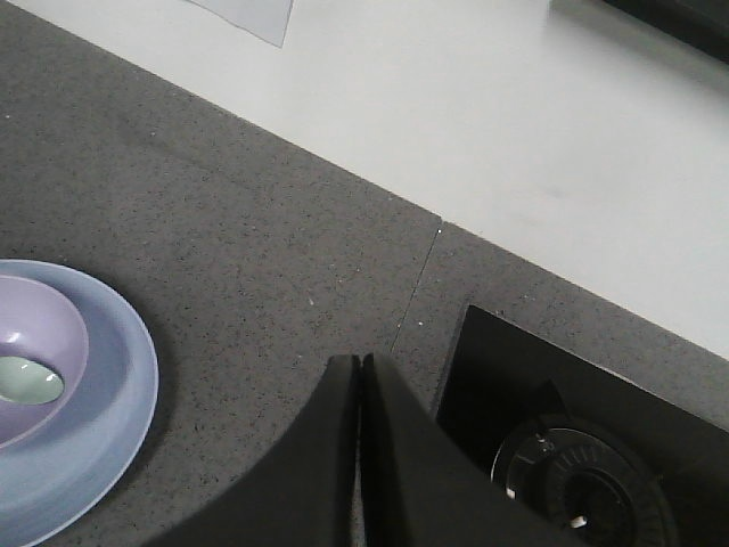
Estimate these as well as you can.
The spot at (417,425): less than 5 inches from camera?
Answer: Yep
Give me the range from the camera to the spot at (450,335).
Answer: 22.5 inches
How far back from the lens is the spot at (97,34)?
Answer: 25.6 inches
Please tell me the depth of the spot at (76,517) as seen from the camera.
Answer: 14.3 inches
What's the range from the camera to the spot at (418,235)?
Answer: 25.2 inches
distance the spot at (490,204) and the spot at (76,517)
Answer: 18.8 inches
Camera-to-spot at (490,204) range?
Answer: 24.7 inches
